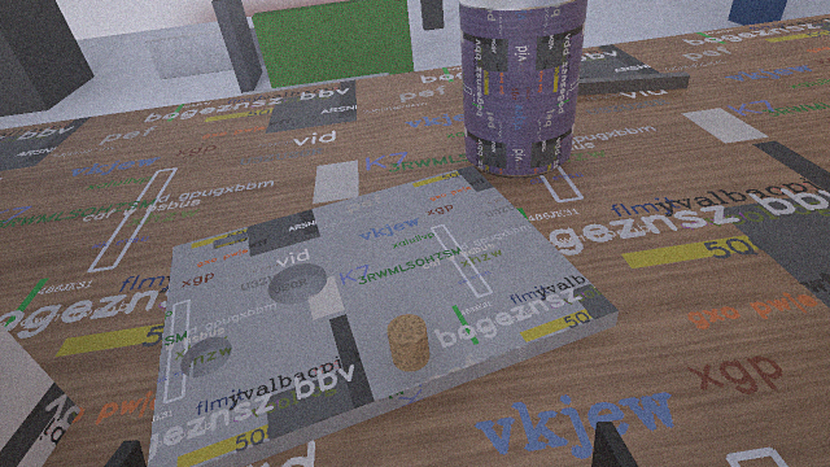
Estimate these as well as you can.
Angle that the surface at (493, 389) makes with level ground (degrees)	0 degrees
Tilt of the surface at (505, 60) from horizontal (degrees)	90 degrees
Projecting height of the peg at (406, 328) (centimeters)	1.7cm
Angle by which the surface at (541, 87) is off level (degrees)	90 degrees
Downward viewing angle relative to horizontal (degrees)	37 degrees
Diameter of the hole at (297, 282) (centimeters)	3.0cm
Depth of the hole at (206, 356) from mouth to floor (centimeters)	0.7cm
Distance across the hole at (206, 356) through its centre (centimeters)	2.2cm
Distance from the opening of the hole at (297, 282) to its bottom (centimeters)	0.8cm
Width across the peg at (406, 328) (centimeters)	1.5cm
